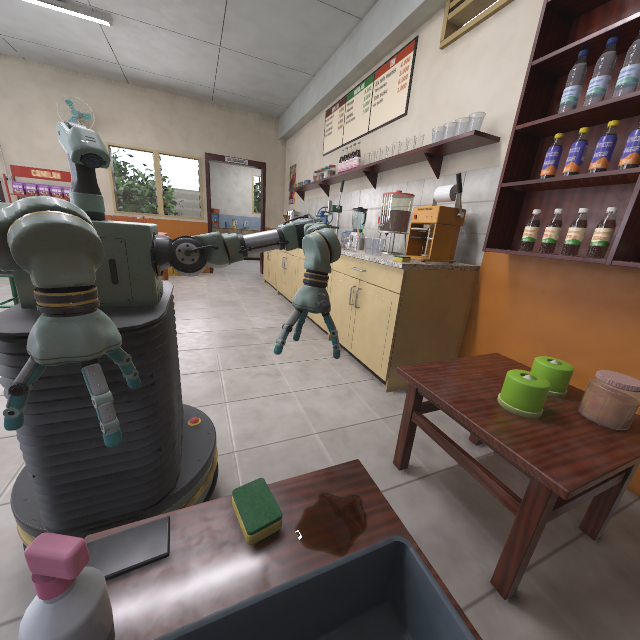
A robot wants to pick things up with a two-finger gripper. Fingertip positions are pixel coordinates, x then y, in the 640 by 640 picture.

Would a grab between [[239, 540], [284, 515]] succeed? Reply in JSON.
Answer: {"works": true}

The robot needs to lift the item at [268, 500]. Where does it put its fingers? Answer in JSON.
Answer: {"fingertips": [[232, 524], [277, 501]]}

